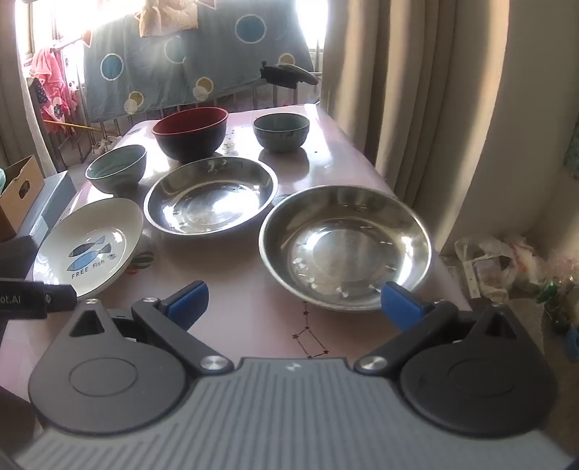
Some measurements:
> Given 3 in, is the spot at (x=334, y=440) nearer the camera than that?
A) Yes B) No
A
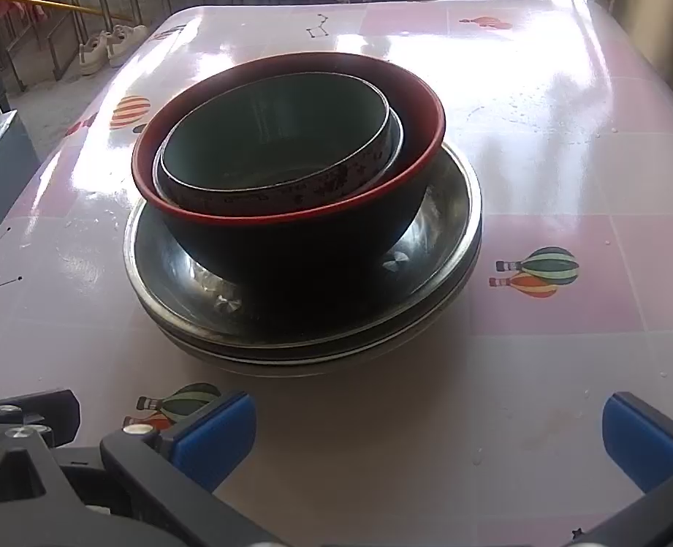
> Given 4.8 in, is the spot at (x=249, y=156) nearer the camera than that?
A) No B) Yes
A
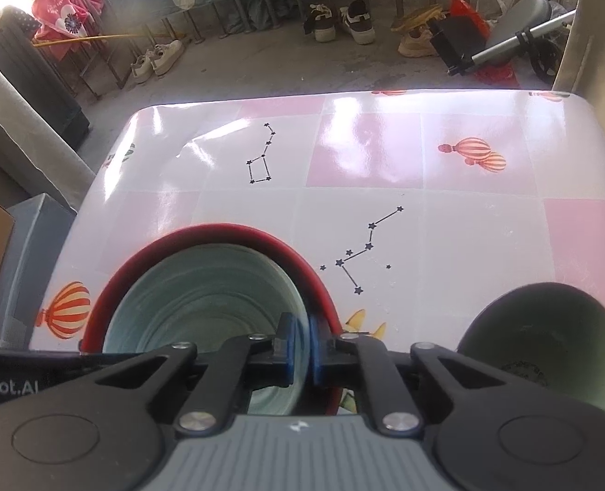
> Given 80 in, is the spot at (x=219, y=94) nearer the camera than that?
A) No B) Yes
B
